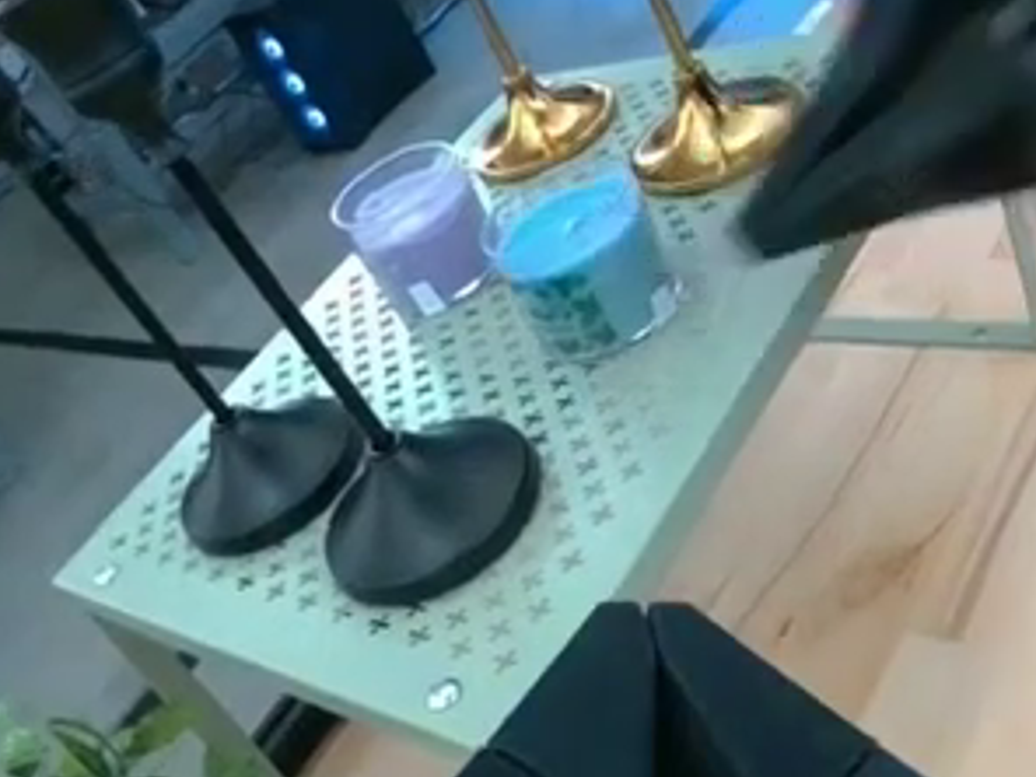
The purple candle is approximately 4.7 centimetres in width.
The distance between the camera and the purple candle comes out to 41.5 centimetres.
